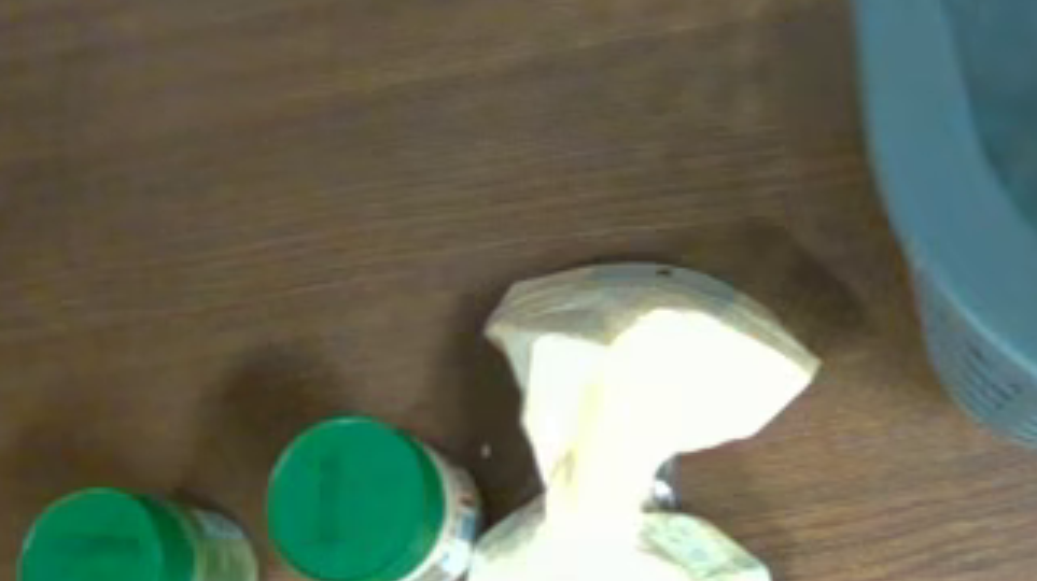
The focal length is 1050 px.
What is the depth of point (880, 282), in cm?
46.4
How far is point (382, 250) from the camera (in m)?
0.52
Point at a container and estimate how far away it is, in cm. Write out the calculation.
Location: (137, 563)
Endpoints: (20, 571), (256, 571)
Apparent span = 256 - 20 = 236 px
Actual span ≈ 9.7 cm
Depth = focal length × actual span / apparent span = 1050 × 9.7 / 236 = 43.2 cm
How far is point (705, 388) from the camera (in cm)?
41.8
